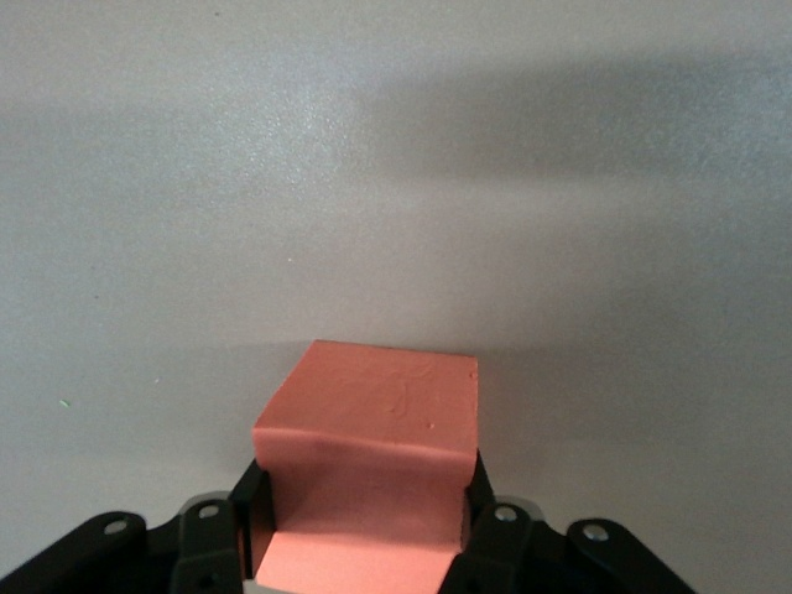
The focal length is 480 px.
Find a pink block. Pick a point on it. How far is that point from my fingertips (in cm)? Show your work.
Where the fingertips would meet: pixel (369, 483), depth ≈ 16.4 cm
Pink block: pixel (366, 436), depth ≈ 12.8 cm
Ahead = object depth - fingertip depth = 12.8 - 16.4 = -3.6 cm
Right of the fingertips ≈ 0.2 cm
Down from the fingertips ≈ -2.6 cm
Straight-line distance = √(ahead² + right² + down²) = √((-3.6)² + 0.2² + (-2.6)²) = 4.4 cm
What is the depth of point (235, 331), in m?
0.19
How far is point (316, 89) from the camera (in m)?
0.15
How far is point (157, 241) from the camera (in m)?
0.18
